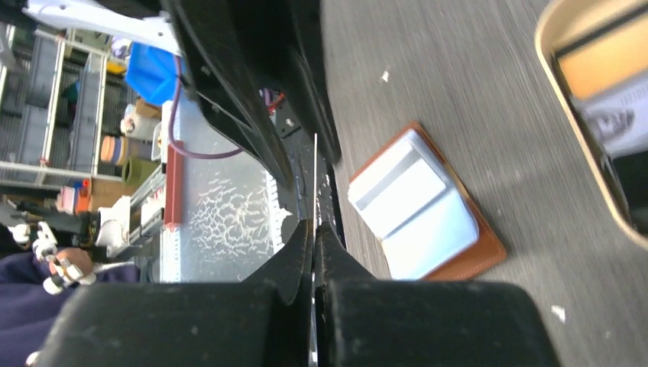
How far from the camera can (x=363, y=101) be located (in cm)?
40.2

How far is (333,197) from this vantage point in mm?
417

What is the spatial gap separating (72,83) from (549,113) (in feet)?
13.662

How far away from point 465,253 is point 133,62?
85.1 centimetres

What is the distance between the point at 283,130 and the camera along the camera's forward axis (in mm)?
495

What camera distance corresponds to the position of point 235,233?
56.5cm

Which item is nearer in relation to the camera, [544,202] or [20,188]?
[544,202]

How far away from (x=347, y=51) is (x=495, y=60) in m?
0.195

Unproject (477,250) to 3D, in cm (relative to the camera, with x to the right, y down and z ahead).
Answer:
(12.9, 5.1, 26.8)

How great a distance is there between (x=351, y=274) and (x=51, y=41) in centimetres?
443.6

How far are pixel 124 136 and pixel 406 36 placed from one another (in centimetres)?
336.8

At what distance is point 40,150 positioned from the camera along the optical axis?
3045 millimetres

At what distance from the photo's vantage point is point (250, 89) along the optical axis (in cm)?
16.4

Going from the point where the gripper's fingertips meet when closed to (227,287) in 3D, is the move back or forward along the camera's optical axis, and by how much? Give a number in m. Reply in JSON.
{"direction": "back", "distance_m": 0.116}

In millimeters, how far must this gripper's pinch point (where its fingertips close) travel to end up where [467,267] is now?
183

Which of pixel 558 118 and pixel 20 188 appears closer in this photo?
pixel 558 118

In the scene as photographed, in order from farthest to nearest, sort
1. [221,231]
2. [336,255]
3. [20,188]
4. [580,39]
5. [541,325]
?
[20,188]
[221,231]
[580,39]
[336,255]
[541,325]

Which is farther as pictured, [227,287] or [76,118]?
[76,118]

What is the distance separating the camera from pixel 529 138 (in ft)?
0.873

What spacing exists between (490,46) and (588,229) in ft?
0.577

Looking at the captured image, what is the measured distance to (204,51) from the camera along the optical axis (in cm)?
15.1

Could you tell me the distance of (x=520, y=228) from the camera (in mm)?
262

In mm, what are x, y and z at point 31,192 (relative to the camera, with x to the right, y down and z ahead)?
(-2726, 44, 3089)

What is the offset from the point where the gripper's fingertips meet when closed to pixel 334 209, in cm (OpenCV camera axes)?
(2.1, 1.0, 26.3)

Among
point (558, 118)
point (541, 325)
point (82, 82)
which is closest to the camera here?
point (541, 325)

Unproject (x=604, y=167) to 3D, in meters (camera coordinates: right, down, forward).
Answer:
(0.184, -0.013, 0.211)

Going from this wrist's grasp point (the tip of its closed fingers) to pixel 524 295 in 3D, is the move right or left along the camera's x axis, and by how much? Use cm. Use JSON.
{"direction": "right", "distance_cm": 2.4}
